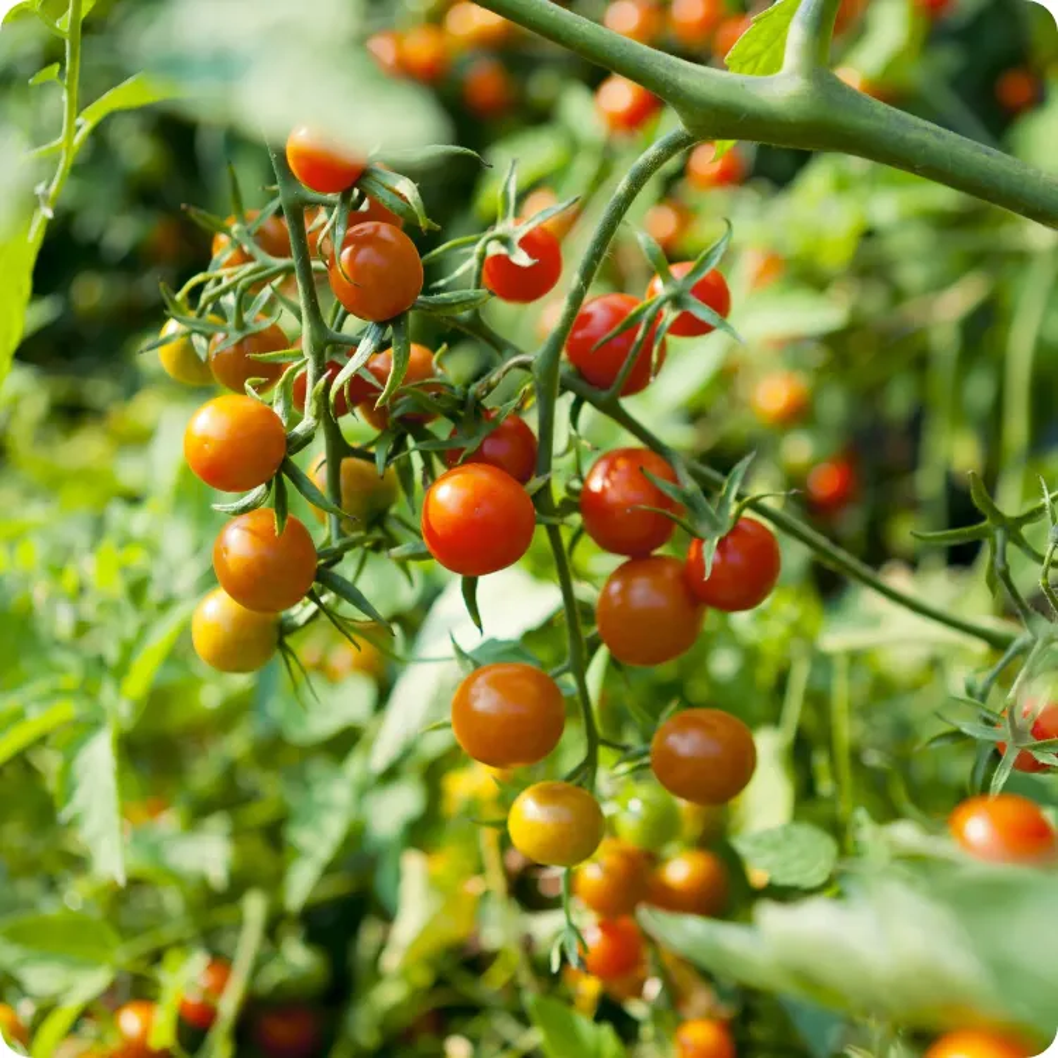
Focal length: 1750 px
* **the spot at <882, 841> vs the ripening tomato near <477, 519> closest:** The ripening tomato near <477, 519>
* **the spot at <301, 177> depth value:** 37 centimetres
* **distance from camera to the spot at <351, 174>:** 38 centimetres
* **measured distance the spot at <351, 174> to the ripening tomato near <477, 519>:** 8 centimetres
* **the spot at <614, 629> depth estimate:** 41 centimetres
* **3D distance between the spot at <882, 841> and the spot at <614, 629>:** 10 centimetres
